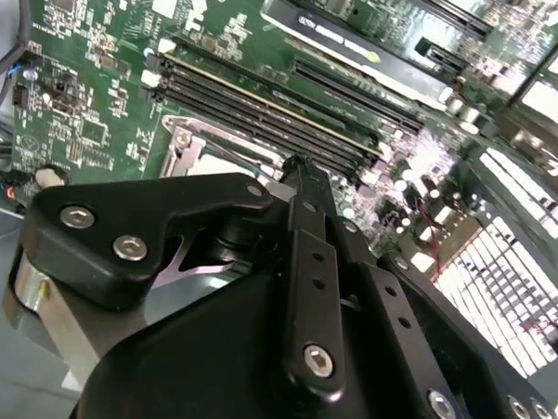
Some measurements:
What depth does the camera see pixel (x=204, y=266) at? I need it in centimeters. 10.6
Work out how far pixel (x=200, y=357) is from the camera's viewpoint. I need it in centimeters. 6.5
What is the depth value of pixel (x=301, y=293)? I need it in centimeters. 7.9
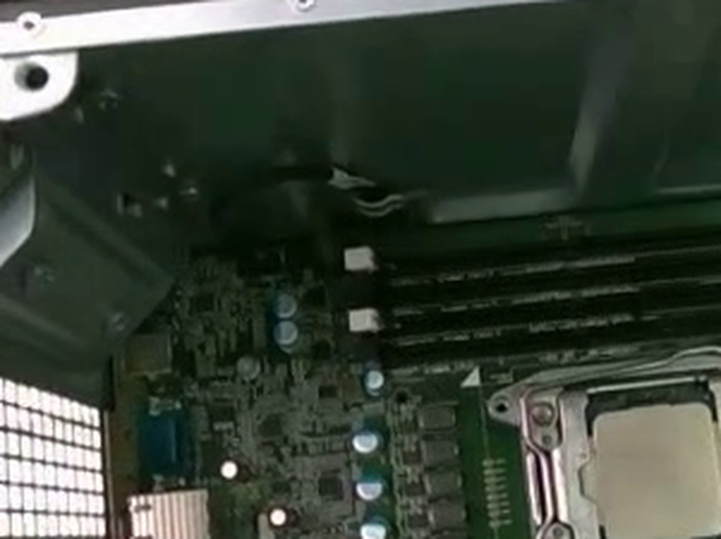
What depth does the camera see pixel (x=247, y=168) at? I need it in centimeters. 27.0
Work out how far pixel (x=267, y=530) is from the camera's viewpoint. I need it in centimeters. 30.3
What is the depth value of pixel (x=712, y=161)? I need it in centimeters. 28.8
